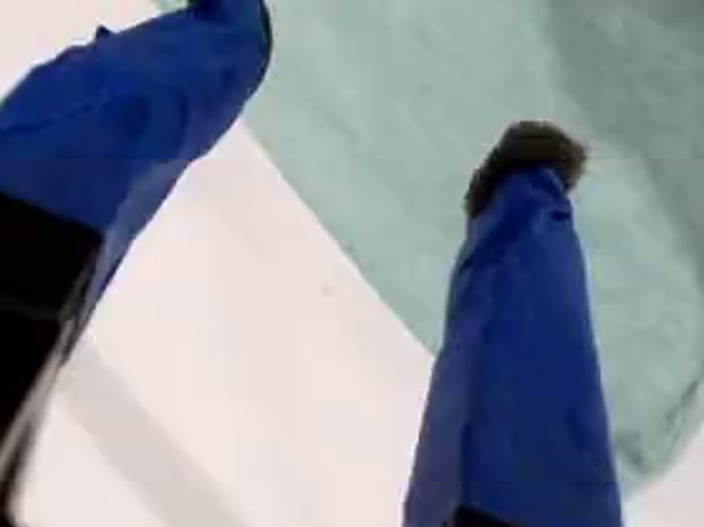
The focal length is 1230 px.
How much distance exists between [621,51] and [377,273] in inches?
3.91

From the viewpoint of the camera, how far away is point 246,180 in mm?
370

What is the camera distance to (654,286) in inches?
11.76

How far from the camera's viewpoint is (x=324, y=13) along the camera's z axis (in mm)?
337

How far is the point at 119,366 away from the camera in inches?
16.72

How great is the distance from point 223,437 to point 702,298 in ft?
0.572

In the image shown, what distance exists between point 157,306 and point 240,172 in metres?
0.062

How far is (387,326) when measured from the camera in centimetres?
35.3

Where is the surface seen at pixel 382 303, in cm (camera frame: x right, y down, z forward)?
(0.9, 1.1, 35.2)

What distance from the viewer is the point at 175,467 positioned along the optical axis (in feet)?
1.380

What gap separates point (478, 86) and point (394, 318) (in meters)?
0.074

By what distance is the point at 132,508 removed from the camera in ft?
1.442

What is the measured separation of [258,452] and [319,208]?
0.088 metres

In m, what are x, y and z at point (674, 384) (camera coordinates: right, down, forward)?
(0.080, 0.030, 0.302)

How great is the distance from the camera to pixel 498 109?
31.2 centimetres

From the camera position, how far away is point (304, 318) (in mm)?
370

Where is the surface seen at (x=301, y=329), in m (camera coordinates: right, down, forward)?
(-0.015, 0.020, 0.372)

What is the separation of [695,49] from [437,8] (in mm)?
70
